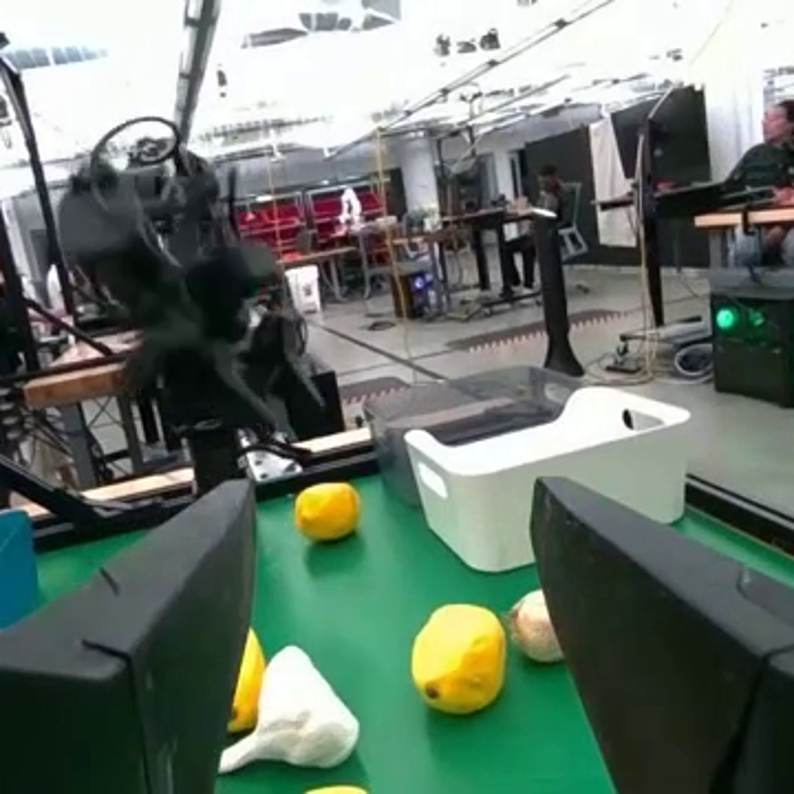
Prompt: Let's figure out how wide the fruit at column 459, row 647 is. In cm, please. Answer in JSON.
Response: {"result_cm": 4.8}

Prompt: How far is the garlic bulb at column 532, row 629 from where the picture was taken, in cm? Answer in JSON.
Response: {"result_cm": 41.1}

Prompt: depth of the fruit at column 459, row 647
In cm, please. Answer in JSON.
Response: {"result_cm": 38.2}

